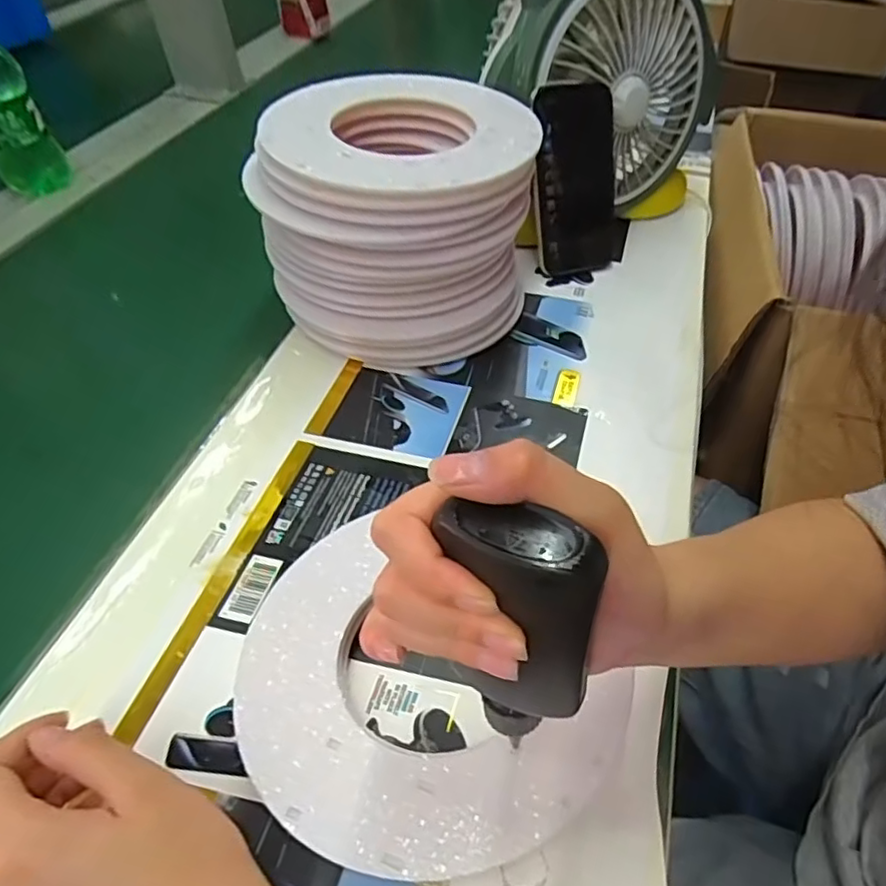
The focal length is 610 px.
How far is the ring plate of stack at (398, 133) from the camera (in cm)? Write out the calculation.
Opposite edges: (254, 140), (540, 140)
Actual span ≈ 20.0 cm
Apparent span = 540 − 254 = 286 px
Depth = focal length × actual span / apparent span = 610 × 20.0 / 286 = 42.7 cm
